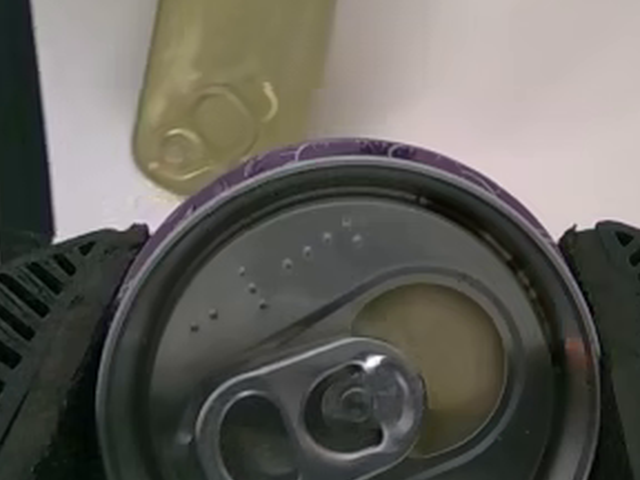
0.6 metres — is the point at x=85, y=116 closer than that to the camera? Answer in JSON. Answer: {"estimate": true}
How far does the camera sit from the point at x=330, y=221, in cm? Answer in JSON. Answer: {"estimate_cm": 9.8}
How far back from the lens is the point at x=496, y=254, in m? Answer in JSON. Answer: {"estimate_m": 0.097}
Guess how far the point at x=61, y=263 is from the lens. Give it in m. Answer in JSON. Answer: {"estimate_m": 0.113}
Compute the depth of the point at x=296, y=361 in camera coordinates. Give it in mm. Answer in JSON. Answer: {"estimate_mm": 94}
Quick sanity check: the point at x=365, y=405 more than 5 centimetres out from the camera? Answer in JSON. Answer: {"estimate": true}
